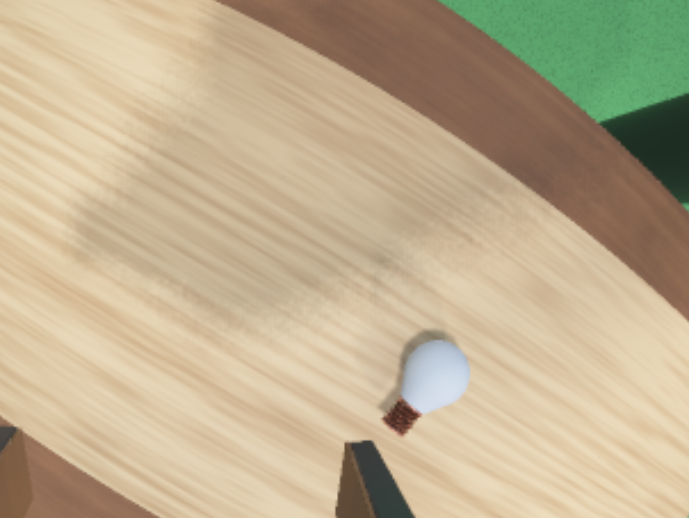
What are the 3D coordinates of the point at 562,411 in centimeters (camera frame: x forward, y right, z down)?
(32.1, 14.0, 9.2)

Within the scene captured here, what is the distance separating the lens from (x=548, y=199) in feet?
1.029

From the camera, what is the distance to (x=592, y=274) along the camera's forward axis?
31.9 cm

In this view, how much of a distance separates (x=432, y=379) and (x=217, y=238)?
13.6cm

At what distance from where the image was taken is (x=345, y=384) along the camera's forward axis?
30.4 centimetres

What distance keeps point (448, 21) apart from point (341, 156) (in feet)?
0.349

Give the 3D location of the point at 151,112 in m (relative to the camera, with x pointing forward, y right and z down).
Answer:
(0.285, -0.105, -0.083)

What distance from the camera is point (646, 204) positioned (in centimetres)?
32.2

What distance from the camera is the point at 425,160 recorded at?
0.304 meters

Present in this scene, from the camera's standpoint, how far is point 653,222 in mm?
323

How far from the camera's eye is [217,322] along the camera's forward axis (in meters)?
0.294

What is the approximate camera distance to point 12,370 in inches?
11.07

